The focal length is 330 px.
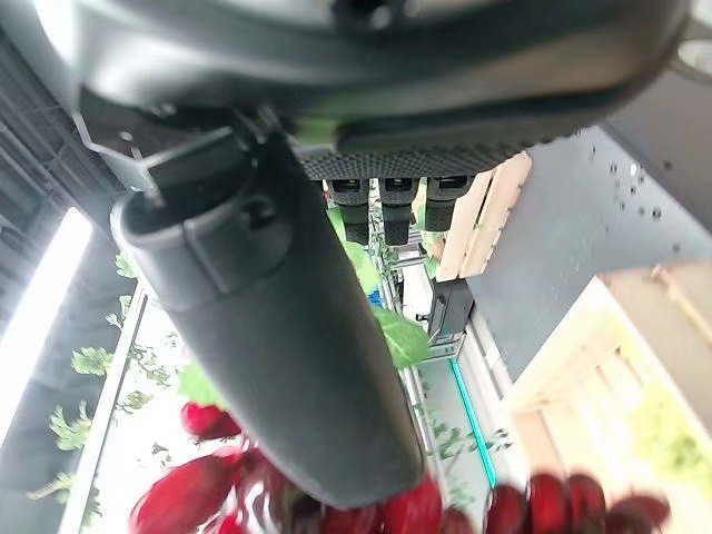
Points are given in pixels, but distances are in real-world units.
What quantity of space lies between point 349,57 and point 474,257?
2.922 ft

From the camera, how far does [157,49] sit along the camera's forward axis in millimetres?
41

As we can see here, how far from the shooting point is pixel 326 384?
0.065 m

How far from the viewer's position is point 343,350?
0.211ft

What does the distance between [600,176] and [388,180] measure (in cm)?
50.2

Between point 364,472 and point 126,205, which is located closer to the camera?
point 126,205

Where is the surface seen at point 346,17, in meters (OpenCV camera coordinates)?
(-0.001, -0.031, 0.040)

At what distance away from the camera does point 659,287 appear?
32.6cm

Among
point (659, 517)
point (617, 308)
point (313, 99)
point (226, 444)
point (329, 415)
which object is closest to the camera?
point (313, 99)

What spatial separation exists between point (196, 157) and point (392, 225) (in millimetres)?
129

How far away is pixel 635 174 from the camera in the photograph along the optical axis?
43.1 cm

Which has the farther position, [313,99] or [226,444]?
[226,444]

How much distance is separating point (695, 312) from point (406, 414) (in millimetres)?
375

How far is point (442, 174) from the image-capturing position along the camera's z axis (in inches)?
3.53

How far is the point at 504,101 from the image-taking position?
4.9cm

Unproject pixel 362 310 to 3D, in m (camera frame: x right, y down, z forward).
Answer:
(0.002, 0.008, 0.069)

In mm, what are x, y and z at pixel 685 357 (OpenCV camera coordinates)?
(288, 73, 284)

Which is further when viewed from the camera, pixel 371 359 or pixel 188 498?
pixel 188 498

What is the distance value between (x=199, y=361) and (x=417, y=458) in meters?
0.063

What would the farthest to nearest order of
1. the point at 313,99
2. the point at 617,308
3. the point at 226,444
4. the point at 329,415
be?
the point at 617,308 > the point at 226,444 > the point at 329,415 > the point at 313,99

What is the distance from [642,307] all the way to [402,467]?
35.4cm

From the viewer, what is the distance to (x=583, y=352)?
1.436 feet

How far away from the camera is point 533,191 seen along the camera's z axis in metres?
0.638
